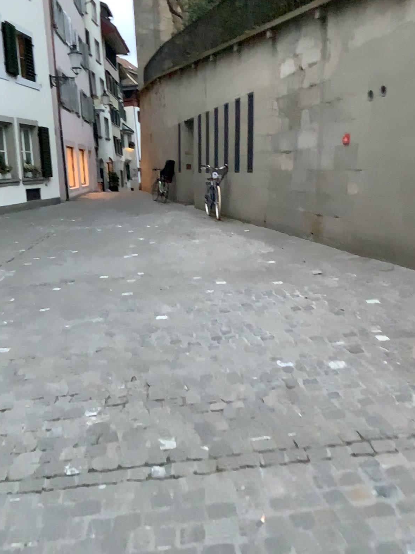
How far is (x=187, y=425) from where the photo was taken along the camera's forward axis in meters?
2.71

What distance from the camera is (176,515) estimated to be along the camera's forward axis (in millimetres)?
2031

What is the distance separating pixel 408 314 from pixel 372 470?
228cm

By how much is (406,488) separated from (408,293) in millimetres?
3063

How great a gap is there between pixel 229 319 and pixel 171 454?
202 cm

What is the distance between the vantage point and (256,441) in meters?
2.52

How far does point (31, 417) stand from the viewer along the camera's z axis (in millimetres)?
2915

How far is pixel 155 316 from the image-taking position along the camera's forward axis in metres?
4.58

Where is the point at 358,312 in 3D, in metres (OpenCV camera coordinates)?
(1.20, 0.28, 4.40)

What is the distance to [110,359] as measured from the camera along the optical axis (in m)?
3.68

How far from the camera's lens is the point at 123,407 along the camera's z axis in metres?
2.96

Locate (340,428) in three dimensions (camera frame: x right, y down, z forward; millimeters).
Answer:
(612, 694, 2577)

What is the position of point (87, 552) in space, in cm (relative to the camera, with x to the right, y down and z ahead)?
(-39, 90, 187)

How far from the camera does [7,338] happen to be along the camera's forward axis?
14.0 ft

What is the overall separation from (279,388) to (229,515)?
1.13 metres

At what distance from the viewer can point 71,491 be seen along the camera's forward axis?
223 centimetres

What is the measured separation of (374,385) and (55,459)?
166 cm
